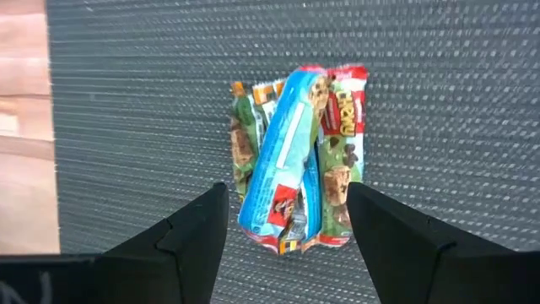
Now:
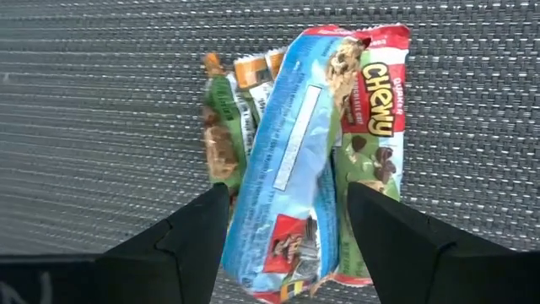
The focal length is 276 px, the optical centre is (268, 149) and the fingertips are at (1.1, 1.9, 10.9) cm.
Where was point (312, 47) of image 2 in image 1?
[301, 79]
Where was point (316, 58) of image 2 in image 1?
[303, 86]
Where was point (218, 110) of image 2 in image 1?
[241, 118]
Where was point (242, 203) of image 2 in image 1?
[255, 178]
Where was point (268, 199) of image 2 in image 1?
[272, 174]
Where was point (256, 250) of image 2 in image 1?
[263, 207]
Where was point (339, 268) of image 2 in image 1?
[321, 230]
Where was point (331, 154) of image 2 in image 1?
[315, 147]
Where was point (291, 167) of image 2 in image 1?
[287, 153]
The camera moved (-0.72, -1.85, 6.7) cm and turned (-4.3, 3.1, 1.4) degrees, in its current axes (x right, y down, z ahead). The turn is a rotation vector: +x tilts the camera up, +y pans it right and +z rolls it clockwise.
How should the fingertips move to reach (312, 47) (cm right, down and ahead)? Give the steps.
Match in image 1: (301, 79)
Lens distortion: small
With the camera's turn undone = (301, 79) rotated by (4.3, -3.1, -1.4) degrees = (284, 56)
Disparity in x = 284 − 312 = -28 px
Pixels from centre = 284 − 268 = 16 px
Depth = (focal length × move right − pixels from centre × move ahead) ÷ disparity = (276 × (-0.72) − 16 × 6.7) ÷ (-28) = (-198.72 − 107.2) ÷ (-28) = -305.92 ÷ (-28) = 10.9 cm
Right of the camera = (x − centre x) × depth ÷ focal length = (312 − 268) × 10.9 ÷ 276 = 1.7 cm
Down from the camera = (y − centre y) × depth ÷ focal length = (47 − 149) × 10.9 ÷ 276 = -4.0 cm
From the fingertips = (right, down, depth) − fingertips = (1.7, -4.0, 10.9) − (1.1, 1.9, 10.9) = (0.6, -5.9, 0.0) cm
Between the fingers? no
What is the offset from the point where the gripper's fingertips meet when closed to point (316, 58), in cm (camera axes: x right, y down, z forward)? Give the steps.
Match in image 1: (303, 86)
Lens distortion: small
With the camera's turn undone = (303, 86) rotated by (4.3, -3.1, -1.4) degrees = (287, 64)
Disparity in x = 287 − 316 = -29 px
Pixels from centre = 287 − 268 = 19 px
Depth = (focal length × move right − pixels from centre × move ahead) ÷ disparity = (276 × (-0.72) − 19 × 6.7) ÷ (-29) = (-198.72 − 127.3) ÷ (-29) = -326.02 ÷ (-29) = 11.2 cm
Right of the camera = (x − centre x) × depth ÷ focal length = (316 − 268) × 11.2 ÷ 276 = 1.9 cm
Down from the camera = (y − centre y) × depth ÷ focal length = (58 − 149) × 11.2 ÷ 276 = -3.7 cm
From the fingertips = (right, down, depth) − fingertips = (1.9, -3.7, 11.2) − (1.1, 1.9, 10.9) = (0.8, -5.6, 0.3) cm
Between the fingers? no
